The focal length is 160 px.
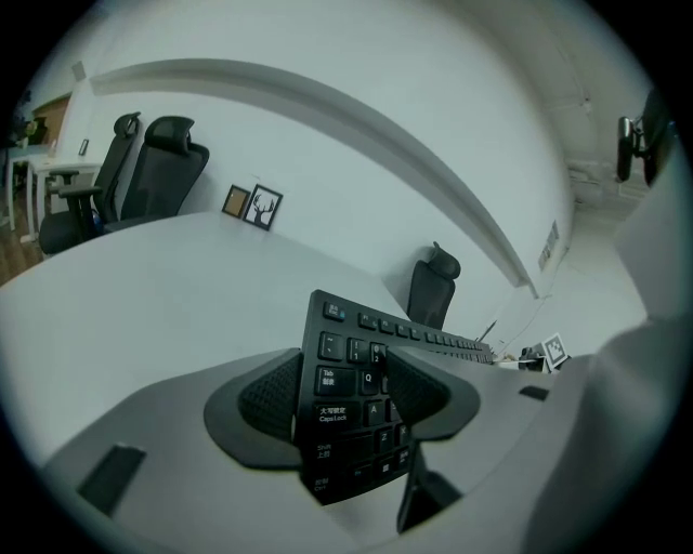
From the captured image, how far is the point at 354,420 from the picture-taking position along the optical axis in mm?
86

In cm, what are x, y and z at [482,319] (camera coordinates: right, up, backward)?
(142.3, -47.6, -136.8)

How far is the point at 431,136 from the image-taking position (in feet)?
1.976

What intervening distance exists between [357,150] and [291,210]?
453 millimetres

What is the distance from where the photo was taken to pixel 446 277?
36.94 inches

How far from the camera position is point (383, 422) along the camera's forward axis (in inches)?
3.60

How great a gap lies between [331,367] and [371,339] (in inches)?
1.37

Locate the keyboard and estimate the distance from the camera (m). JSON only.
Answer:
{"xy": [352, 407], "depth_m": 0.091}

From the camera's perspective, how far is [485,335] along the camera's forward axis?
4.811 ft

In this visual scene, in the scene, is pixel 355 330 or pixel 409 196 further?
pixel 409 196

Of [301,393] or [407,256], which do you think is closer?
[301,393]

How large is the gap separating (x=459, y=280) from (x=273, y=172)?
1415 millimetres

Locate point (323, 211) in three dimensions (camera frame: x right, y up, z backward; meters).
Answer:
(-0.112, 0.320, -0.800)

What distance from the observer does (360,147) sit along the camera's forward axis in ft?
2.309

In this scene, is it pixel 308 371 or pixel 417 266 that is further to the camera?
pixel 417 266

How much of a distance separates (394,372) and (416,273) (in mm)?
850

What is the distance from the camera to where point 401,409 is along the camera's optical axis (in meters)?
0.082

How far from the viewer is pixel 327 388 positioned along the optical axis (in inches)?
3.51
